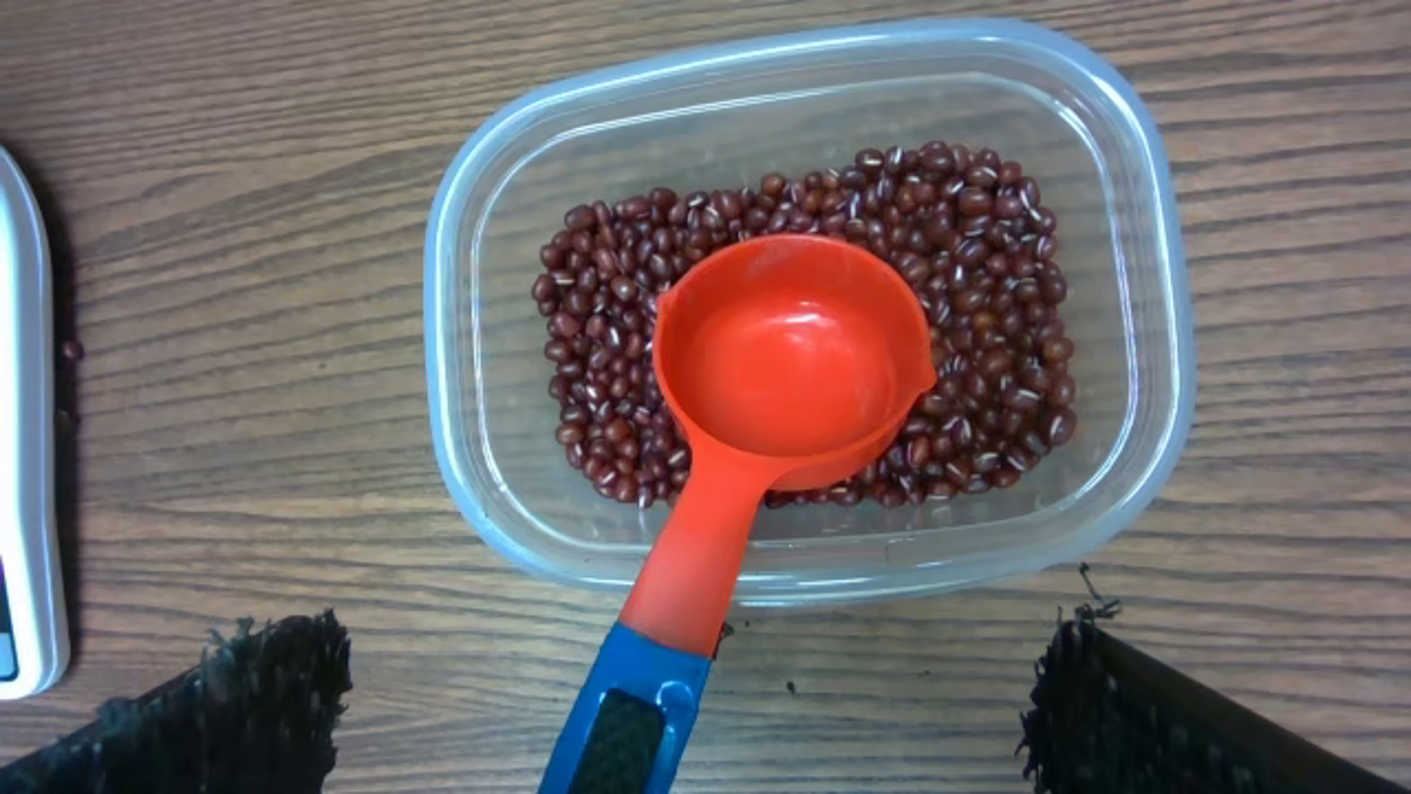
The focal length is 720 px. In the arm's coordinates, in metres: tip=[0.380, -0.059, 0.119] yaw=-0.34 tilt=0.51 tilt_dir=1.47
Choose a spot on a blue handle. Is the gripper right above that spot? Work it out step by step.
Blue handle: at (644, 684)
Going straight down, the gripper lands at: (730, 589)
Offset right in the image ≈ -0.016 m
Offset up in the image ≈ -0.017 m
Image right, in the arm's axes = (cos(yaw), sin(yaw)) = (cos(-0.34), sin(-0.34)) = (0.943, -0.333)
Image up, in the arm's axes = (-sin(yaw), cos(yaw)) = (0.333, 0.943)
Move = offset right × image right + offset up × image up = -0.016 × (0.943, -0.333) + (-0.017) × (0.333, 0.943) = (-0.021, -0.011) m
Target = tip + move = (0.380, -0.059) + (-0.021, -0.011) = (0.359, -0.070) m
Distance to move = √((-0.021)² + (-0.011)²) = 0.024 m
Lined up (within 0.02 m)? 0.024 ≥ 0.02, so no
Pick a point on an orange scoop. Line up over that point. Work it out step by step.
Orange scoop: at (790, 356)
Going straight down, the gripper lands at: (730, 589)
Offset right in the image ≈ 0.011 m
Offset up in the image ≈ 0.050 m
Image right, in the arm's axes = (cos(yaw), sin(yaw)) = (cos(-0.34), sin(-0.34)) = (0.943, -0.333)
Image up, in the arm's axes = (-sin(yaw), cos(yaw)) = (0.333, 0.943)
Move = offset right × image right + offset up × image up = 0.011 × (0.943, -0.333) + 0.050 × (0.333, 0.943) = (0.027, 0.043) m
Target = tip + move = (0.380, -0.059) + (0.027, 0.043) = (0.407, -0.016) m
Distance to move = √(0.027² + 0.043²) = 0.051 m
Already lined up (within 0.02 m)? 0.051 ≥ 0.02, so no
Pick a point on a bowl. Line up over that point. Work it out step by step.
Bowl: at (697, 120)
Going straight down, the gripper lands at: (730, 589)
Offset right in the image ≈ -0.010 m
Offset up in the image ≈ 0.103 m
Image right, in the arm's axes = (cos(yaw), sin(yaw)) = (cos(-0.34), sin(-0.34)) = (0.943, -0.333)
Image up, in the arm's axes = (-sin(yaw), cos(yaw)) = (0.333, 0.943)
Move = offset right × image right + offset up × image up = -0.010 × (0.943, -0.333) + 0.103 × (0.333, 0.943) = (0.025, 0.100) m
Target = tip + move = (0.380, -0.059) + (0.025, 0.100) = (0.405, 0.041) m
Distance to move = √(0.025² + 0.100²) = 0.103 m
Already lined up (within 0.02 m)? 0.103 ≥ 0.02, so no
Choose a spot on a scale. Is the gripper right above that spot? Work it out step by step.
Scale: at (31, 587)
Going straight down, the gripper lands at: (730, 589)
Offset right in the image ≈ -0.245 m
Offset up in the image ≈ -0.022 m
Image right, in the arm's axes = (cos(yaw), sin(yaw)) = (cos(-0.34), sin(-0.34)) = (0.943, -0.333)
Image up, in the arm's axes = (-sin(yaw), cos(yaw)) = (0.333, 0.943)
Move = offset right × image right + offset up × image up = -0.245 × (0.943, -0.333) + (-0.022) × (0.333, 0.943) = (-0.238, 0.061) m
Target = tip + move = (0.380, -0.059) + (-0.238, 0.061) = (0.142, 0.002) m
Distance to move = √((-0.238)² + 0.061²) = 0.246 m
Lined up (within 0.02 m)? 0.246 ≥ 0.02, so no
